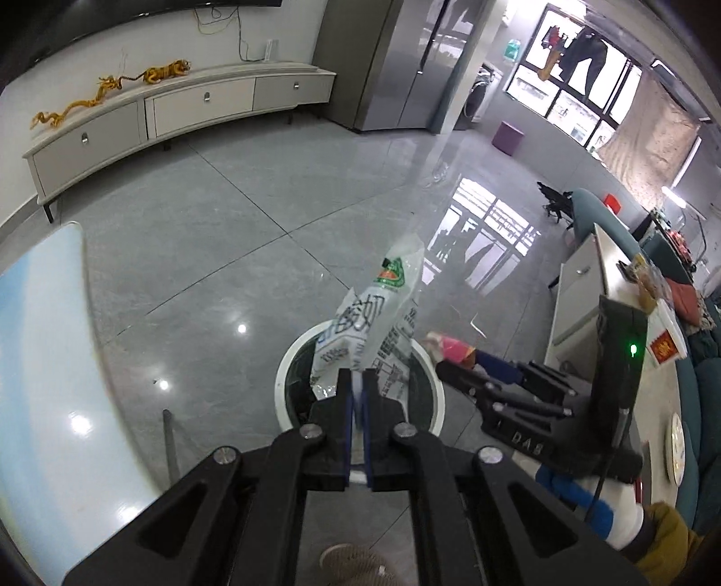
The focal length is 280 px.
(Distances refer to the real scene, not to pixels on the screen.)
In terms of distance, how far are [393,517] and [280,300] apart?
613 mm

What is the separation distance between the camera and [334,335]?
130 millimetres

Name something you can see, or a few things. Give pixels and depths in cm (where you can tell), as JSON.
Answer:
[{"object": "white printed plastic wrapper", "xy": [376, 320], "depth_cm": 13.1}, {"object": "flower-print cover", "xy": [40, 360]}, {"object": "round white-rimmed trash bin", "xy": [288, 360], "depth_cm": 36.4}, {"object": "white side table", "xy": [621, 293]}]

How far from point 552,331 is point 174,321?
1.127 metres

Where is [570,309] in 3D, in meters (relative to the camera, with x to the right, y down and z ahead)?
(0.697, 0.019, 0.705)

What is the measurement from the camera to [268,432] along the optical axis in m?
0.529

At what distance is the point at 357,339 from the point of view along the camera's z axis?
0.416 feet

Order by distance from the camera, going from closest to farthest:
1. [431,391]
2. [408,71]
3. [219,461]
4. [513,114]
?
1. [219,461]
2. [431,391]
3. [408,71]
4. [513,114]

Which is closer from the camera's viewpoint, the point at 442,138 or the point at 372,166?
the point at 372,166

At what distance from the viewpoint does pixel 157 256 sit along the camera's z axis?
699mm

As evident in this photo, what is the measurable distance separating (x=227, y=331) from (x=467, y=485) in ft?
2.199

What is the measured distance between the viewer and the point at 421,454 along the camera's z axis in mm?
68

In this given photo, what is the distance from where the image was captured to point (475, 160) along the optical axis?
195.7 cm

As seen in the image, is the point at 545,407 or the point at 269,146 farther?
the point at 269,146

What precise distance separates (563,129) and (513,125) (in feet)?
2.228

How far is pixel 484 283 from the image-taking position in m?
0.997

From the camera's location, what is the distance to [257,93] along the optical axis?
1115mm

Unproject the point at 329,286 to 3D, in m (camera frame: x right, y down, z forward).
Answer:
(-0.079, -0.050, 0.794)
